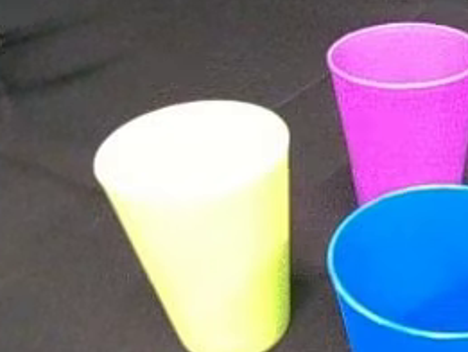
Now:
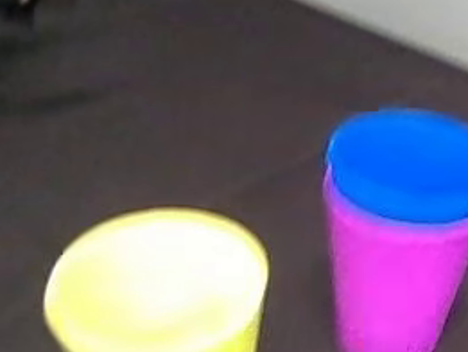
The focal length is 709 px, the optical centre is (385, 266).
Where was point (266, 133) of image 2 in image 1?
[267, 72]
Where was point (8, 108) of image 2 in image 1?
[23, 87]
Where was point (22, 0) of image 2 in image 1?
out of view
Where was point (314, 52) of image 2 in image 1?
[301, 1]
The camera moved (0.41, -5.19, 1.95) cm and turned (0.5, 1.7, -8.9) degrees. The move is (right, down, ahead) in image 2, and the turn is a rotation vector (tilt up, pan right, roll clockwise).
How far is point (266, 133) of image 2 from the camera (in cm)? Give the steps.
Match in image 1: (267, 72)
Lens distortion: small
With the camera's turn undone = (267, 72) rotated by (-0.5, -1.7, 8.9) degrees = (277, 60)
Shift in y = 60 - 133 = -73 px
Pixels from centre = 60 - 266 = -206 px
Depth = (focal length * move down - pixels from centre * move ahead) / shift = (709 * (-5.19) - (-206) * 1.95) / (-73) = (-3679.71 - (-401.7)) / (-73) = -3278.01 / (-73) = 44.9 cm
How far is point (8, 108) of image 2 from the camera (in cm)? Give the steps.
Match in image 1: (23, 87)
Lens distortion: small
With the camera's turn undone = (23, 87) rotated by (-0.5, -1.7, 8.9) degrees = (29, 35)
Shift in y = 35 - 108 = -73 px
Pixels from centre = 35 - 266 = -231 px
Depth = (focal length * move down - pixels from centre * move ahead) / shift = (709 * (-5.19) - (-231) * 1.95) / (-73) = (-3679.71 - (-450.45)) / (-73) = -3229.26 / (-73) = 44.2 cm
